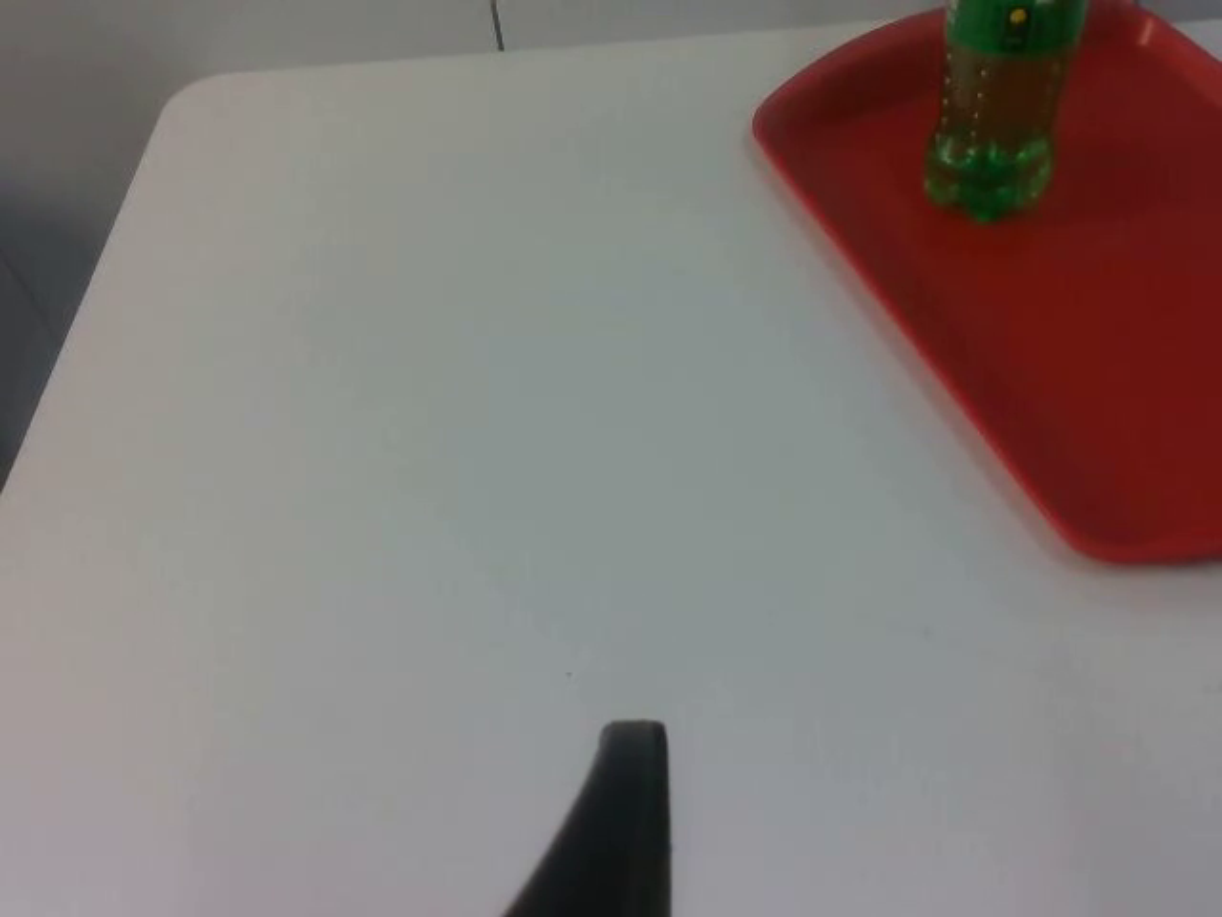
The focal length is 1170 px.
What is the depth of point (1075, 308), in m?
0.553
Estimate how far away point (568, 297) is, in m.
0.589
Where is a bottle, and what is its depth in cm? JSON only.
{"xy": [1007, 46], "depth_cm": 52.0}
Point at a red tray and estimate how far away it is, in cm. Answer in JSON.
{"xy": [1066, 319], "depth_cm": 54.9}
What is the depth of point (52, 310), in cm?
89.9
